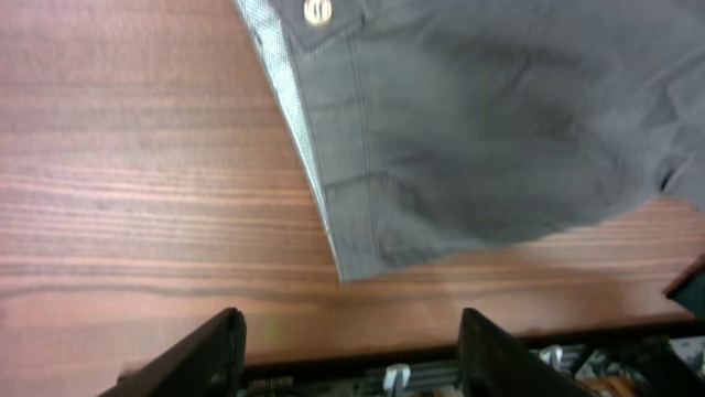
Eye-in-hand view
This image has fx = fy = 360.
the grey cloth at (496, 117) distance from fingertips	22.1 cm
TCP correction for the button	Left: 1.9 cm / up: 7.5 cm
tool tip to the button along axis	16.1 cm
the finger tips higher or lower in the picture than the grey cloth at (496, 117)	Lower
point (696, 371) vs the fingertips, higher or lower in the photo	Lower
